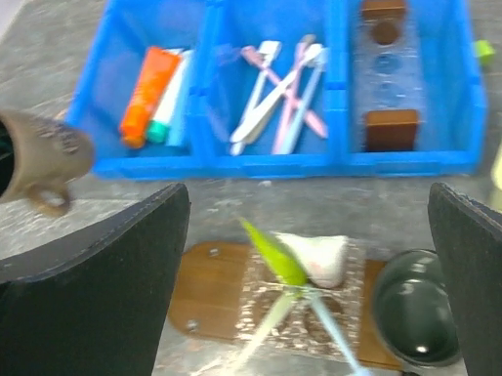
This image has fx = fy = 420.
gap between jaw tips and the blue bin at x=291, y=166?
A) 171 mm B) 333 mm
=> B) 333 mm
